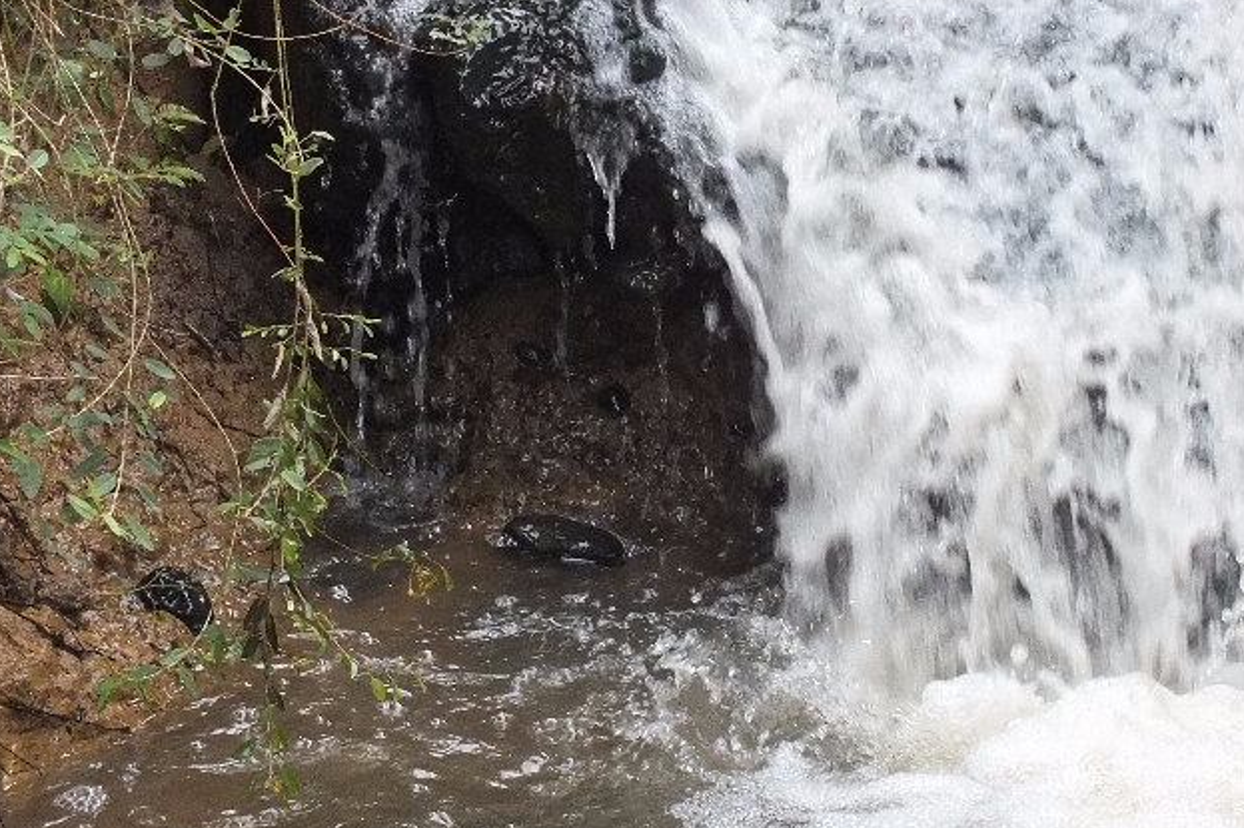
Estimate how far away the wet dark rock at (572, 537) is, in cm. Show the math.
Edges: (503, 529), (626, 550)
True size ≈ 26.6 cm
Apparent size = √((626 - 503)² + (550 - 529)²) = 125 px
Focal length ≈ 1660 px
Distance = focal length · true size / apparent size = 1660 · 26.6 / 125 = 353.2 cm
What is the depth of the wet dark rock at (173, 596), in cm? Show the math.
Edges: (141, 579), (212, 617)
True size ≈ 14.8 cm
Apparent size = √((212 - 141)² + (617 - 579)²) = 81 px
Distance = focal length · true size / apparent size = 1660 · 14.8 / 81 = 303.3 cm
